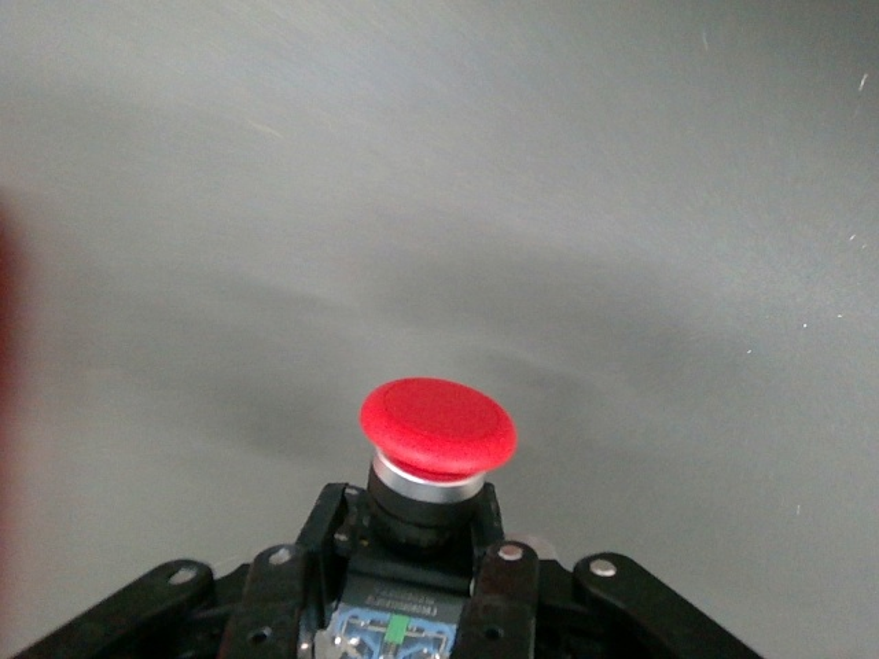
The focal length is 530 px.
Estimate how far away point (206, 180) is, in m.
0.22
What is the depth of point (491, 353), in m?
0.24
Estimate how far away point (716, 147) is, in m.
0.21
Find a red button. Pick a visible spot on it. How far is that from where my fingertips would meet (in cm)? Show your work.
Where the fingertips would meet: pixel (410, 536), depth ≈ 16.4 cm
Red button: pixel (437, 429), depth ≈ 13.2 cm
Forward = object depth - fingertip depth = 13.2 - 16.4 = -3.2 cm
Right of the fingertips ≈ 0.9 cm
Down from the fingertips ≈ -3.9 cm
Distance = √(forward² + right² + down²) = √((-3.2)² + 0.9² + (-3.9)²) = 5.1 cm
